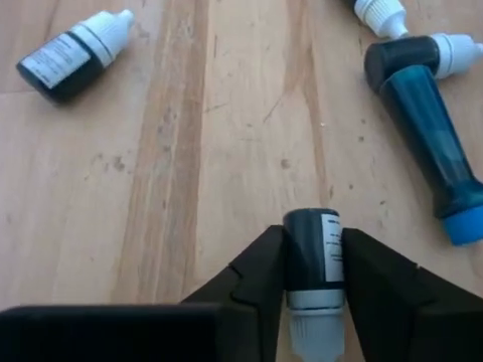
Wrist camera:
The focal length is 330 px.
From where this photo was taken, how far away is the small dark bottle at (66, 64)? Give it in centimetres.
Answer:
12.2
